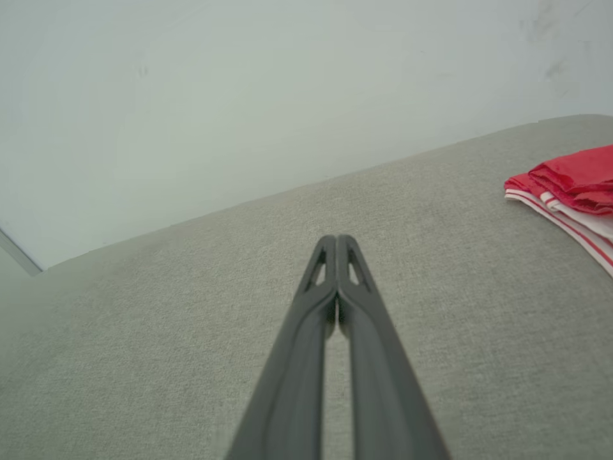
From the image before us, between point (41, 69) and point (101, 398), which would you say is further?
point (41, 69)

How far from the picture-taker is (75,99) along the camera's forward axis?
682 mm

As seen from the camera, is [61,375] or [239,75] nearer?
[61,375]

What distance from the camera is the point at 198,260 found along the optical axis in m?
0.400

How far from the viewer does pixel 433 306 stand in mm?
220

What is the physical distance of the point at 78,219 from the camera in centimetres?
86.6

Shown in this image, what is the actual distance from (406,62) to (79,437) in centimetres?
66.8

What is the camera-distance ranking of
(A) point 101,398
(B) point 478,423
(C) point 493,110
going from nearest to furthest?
(B) point 478,423 < (A) point 101,398 < (C) point 493,110

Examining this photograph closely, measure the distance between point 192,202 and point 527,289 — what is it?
730 mm

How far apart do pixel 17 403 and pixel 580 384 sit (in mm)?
461

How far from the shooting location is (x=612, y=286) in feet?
0.602

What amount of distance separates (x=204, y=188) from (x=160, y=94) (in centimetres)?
21.4

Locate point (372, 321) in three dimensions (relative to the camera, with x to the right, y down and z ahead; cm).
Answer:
(1.5, 2.0, 6.8)

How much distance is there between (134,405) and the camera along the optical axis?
0.831 feet

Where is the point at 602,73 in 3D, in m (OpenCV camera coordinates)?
(0.549, -0.292, 0.510)

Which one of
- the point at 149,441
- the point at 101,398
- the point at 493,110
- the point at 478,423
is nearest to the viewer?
the point at 478,423

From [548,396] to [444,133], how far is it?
1.840ft

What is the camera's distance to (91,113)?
2.278 ft

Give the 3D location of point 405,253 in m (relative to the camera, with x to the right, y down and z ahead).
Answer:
(0.089, 0.020, 0.273)

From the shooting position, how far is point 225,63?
599 mm

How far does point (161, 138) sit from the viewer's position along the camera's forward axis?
2.303ft

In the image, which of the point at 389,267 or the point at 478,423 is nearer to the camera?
the point at 478,423

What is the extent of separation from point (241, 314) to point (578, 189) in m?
0.293
